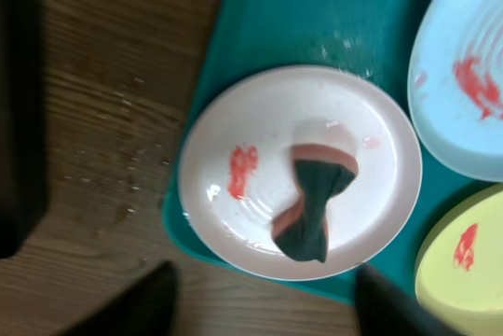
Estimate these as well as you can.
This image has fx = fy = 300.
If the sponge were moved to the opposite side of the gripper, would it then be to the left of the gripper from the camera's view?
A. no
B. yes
B
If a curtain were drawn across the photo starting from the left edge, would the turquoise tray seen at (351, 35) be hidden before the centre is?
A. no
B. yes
A
